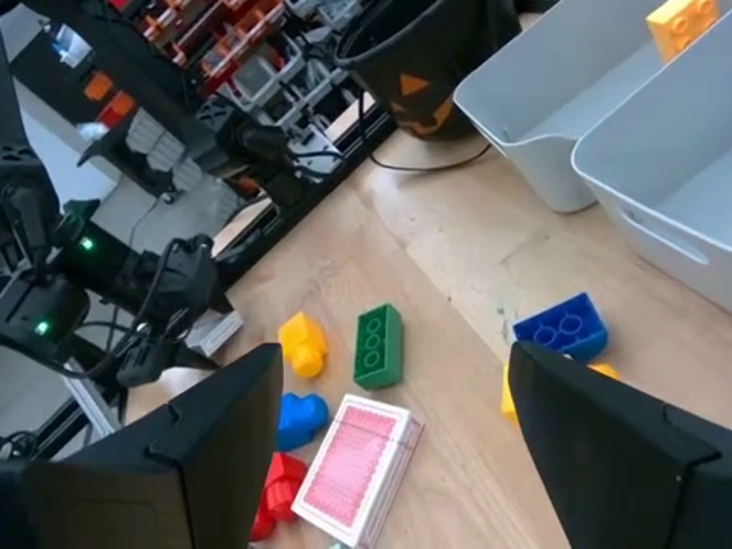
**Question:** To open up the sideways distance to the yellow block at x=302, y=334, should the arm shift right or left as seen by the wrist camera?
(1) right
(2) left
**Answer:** (1) right

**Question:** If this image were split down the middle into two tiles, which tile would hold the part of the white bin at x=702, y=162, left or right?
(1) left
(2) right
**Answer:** (2) right

